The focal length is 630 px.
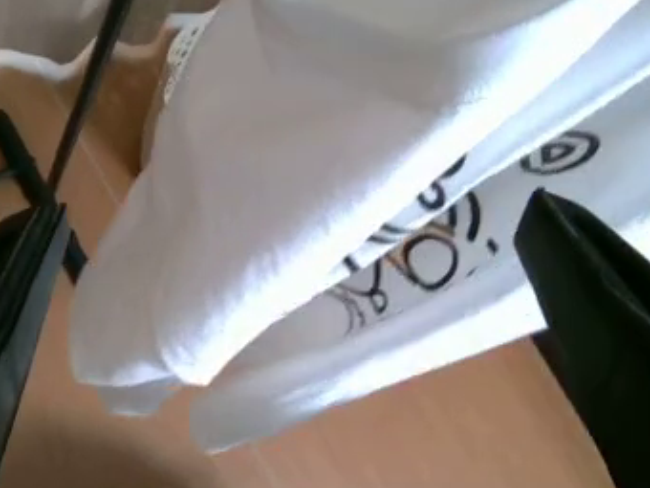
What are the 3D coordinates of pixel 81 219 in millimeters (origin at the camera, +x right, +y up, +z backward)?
(-474, 49, -1154)

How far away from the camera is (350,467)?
4.401ft

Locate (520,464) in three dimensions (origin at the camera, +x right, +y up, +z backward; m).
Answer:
(0.469, -0.537, -1.578)

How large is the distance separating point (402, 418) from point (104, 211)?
0.819 metres

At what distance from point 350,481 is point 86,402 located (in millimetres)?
584

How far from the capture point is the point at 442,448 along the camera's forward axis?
1483mm

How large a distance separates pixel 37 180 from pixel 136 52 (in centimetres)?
37.9

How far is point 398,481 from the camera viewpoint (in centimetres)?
138.8

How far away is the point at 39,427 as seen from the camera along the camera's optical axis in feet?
3.352

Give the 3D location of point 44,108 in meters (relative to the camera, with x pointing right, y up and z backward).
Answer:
(-0.568, 0.276, -1.193)

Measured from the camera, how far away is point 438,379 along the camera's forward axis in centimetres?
156.7

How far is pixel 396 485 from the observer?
138.0 cm

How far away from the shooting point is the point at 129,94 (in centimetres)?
132.2

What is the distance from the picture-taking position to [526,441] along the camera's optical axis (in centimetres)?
162.0

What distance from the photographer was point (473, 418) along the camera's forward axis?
61.76 inches

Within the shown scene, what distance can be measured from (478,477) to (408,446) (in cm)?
20.0
